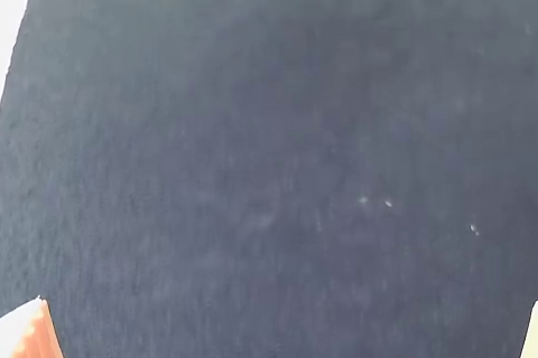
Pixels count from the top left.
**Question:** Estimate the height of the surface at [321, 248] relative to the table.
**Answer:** 0.0 inches.

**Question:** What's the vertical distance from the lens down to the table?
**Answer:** 13.8 inches.

